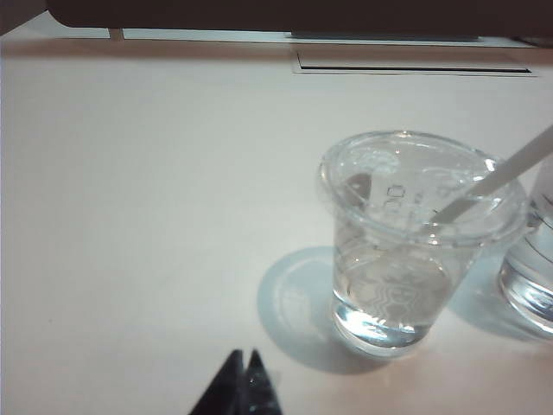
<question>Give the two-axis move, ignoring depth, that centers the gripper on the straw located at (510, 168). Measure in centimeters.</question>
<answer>Right: 10.5 centimeters / up: 1.2 centimeters.</answer>
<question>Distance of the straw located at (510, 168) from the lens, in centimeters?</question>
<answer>About 16.9 centimeters.</answer>
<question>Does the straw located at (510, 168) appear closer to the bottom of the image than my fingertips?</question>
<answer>No.</answer>
